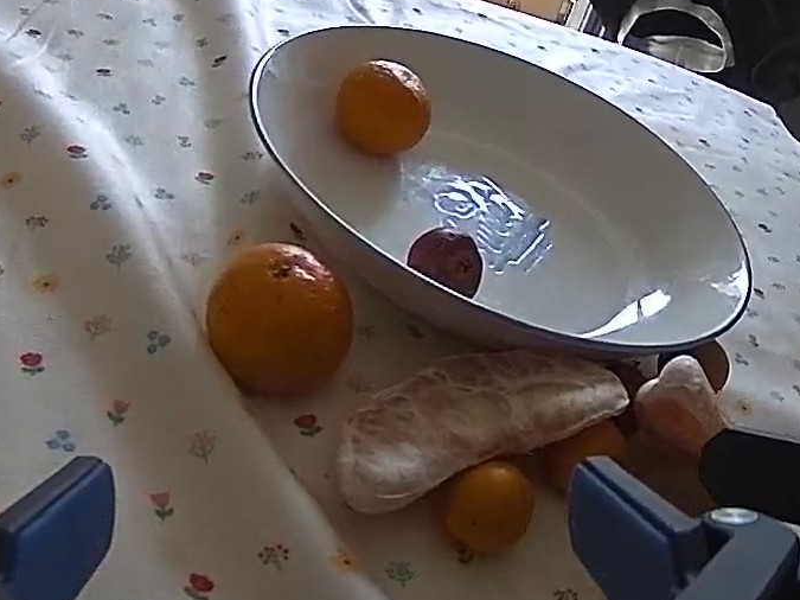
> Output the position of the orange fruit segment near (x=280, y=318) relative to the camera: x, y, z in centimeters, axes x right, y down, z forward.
(-1.8, 1.6, 24.2)
